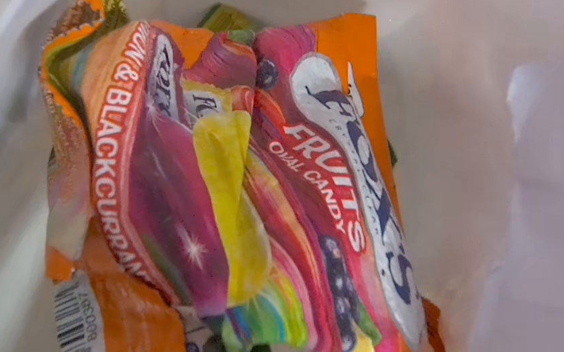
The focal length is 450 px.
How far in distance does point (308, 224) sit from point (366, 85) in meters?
0.061

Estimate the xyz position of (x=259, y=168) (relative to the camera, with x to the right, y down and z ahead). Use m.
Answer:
(-0.006, -0.002, 0.115)

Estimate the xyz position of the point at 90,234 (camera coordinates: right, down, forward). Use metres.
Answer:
(-0.040, 0.011, 0.093)

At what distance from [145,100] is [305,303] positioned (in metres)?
0.054

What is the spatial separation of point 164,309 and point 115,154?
3.1cm

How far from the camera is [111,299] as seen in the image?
0.096 m

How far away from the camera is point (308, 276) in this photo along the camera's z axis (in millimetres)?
107

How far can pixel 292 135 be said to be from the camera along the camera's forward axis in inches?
5.01

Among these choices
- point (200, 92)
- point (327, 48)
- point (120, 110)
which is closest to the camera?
point (120, 110)

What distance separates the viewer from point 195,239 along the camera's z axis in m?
0.091

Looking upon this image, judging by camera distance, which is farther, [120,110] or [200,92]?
[200,92]

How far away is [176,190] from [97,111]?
0.074 feet

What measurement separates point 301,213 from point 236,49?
2.07 inches

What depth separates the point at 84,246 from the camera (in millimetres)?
94

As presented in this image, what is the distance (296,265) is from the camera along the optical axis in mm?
106

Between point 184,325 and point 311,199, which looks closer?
point 184,325

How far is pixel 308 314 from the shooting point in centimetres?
10.4

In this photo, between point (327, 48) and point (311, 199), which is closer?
point (311, 199)

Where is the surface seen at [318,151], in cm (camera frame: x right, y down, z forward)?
(1.0, -0.7, 12.8)

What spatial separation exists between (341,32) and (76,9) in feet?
0.297

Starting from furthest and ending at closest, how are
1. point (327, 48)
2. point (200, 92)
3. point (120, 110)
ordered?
1. point (327, 48)
2. point (200, 92)
3. point (120, 110)

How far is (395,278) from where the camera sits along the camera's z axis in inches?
5.15

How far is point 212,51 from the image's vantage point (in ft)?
0.421
